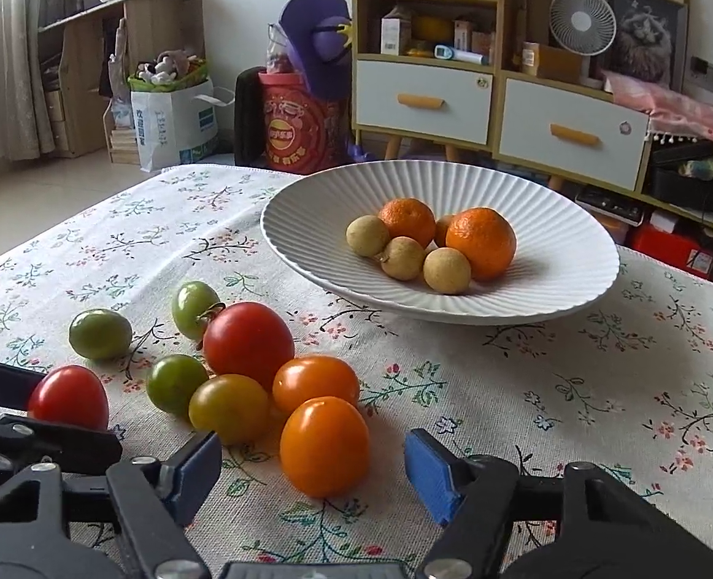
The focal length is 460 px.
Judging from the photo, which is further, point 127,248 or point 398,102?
point 398,102

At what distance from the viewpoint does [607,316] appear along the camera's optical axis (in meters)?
0.25

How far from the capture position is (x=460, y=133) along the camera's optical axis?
1060mm

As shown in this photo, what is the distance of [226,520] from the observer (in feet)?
0.45

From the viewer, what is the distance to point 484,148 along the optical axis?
1057 millimetres

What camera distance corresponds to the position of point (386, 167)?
1.091 feet

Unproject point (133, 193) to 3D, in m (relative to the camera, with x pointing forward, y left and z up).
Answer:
(0.402, 0.214, 0.098)

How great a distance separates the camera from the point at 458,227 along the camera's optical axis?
247 mm

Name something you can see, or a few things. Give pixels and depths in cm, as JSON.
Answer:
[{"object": "orange tomato", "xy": [324, 446], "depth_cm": 13.4}]

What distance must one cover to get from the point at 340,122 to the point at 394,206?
116.4 centimetres

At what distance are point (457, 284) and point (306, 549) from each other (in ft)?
0.51

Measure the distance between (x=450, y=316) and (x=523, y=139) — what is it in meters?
0.97

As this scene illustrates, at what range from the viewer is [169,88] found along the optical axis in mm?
1307

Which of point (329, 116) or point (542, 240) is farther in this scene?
point (329, 116)

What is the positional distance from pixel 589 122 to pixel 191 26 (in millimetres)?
1465

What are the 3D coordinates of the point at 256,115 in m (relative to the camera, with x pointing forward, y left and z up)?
(1.306, 0.293, 0.537)

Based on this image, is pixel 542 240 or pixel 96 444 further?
pixel 542 240

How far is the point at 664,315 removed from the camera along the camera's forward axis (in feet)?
0.84
